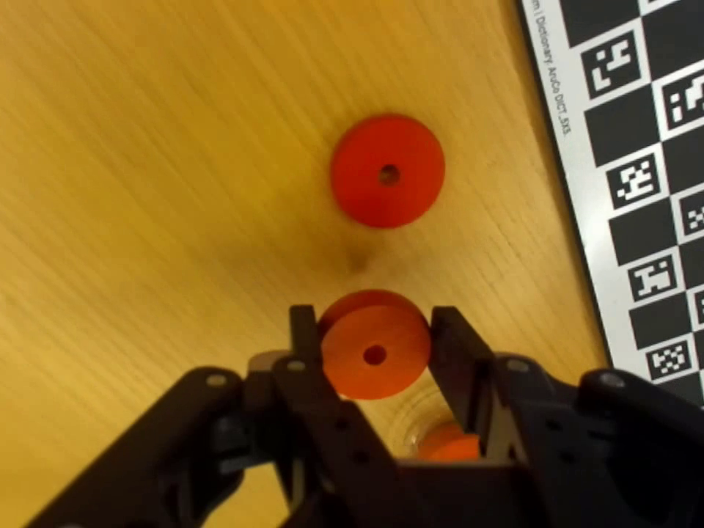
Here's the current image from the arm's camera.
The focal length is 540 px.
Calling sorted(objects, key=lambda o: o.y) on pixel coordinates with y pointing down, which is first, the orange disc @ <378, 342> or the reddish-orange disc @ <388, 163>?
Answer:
the reddish-orange disc
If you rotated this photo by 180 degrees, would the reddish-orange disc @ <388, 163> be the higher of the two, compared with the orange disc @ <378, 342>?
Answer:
no
